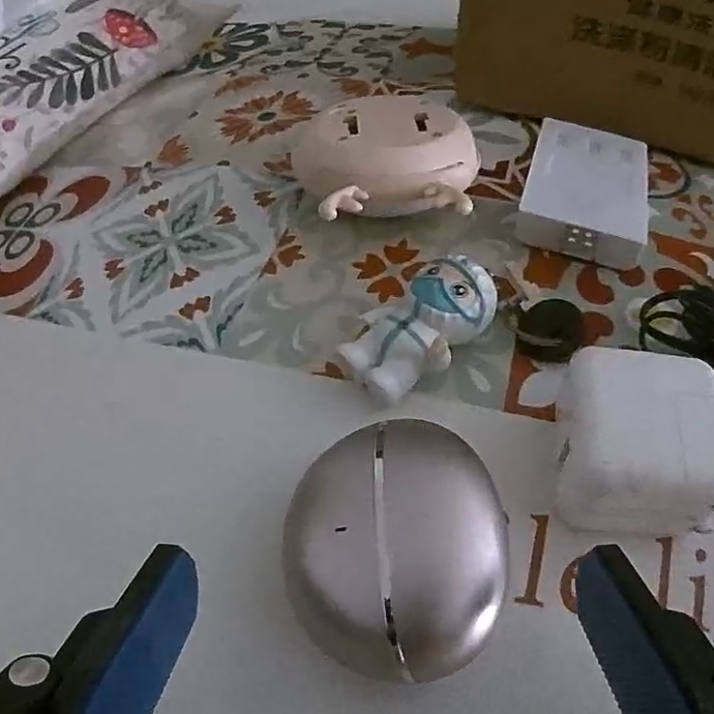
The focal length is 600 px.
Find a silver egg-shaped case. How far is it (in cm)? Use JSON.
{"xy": [396, 563], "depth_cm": 12.1}
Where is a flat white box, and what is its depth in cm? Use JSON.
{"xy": [585, 184], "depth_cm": 20.9}
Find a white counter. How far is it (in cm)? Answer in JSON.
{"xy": [3, 433], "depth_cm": 17.6}
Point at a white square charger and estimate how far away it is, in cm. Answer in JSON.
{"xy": [650, 442], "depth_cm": 13.2}
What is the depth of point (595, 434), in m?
0.14
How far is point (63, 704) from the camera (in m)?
0.06
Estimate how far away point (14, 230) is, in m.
0.24
